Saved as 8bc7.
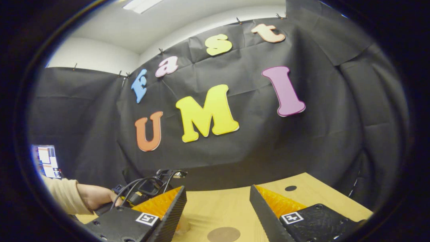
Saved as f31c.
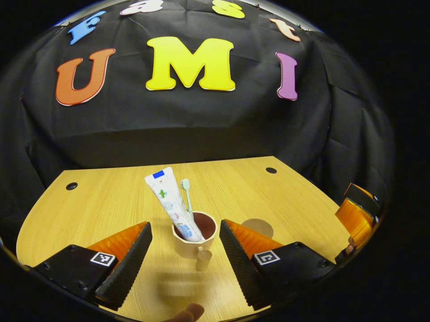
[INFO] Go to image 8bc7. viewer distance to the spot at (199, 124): 700 mm
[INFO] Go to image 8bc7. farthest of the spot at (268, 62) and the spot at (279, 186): the spot at (268, 62)
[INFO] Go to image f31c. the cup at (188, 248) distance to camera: 173 mm
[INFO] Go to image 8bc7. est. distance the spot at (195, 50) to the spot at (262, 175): 1115 mm
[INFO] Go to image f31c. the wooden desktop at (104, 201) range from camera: 290 mm
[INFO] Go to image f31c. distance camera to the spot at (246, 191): 421 mm
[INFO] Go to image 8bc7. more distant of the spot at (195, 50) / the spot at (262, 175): the spot at (195, 50)
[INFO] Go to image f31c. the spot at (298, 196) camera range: 411 mm
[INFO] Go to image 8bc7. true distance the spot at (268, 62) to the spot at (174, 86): 653 mm
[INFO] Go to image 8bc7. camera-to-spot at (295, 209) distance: 65 mm
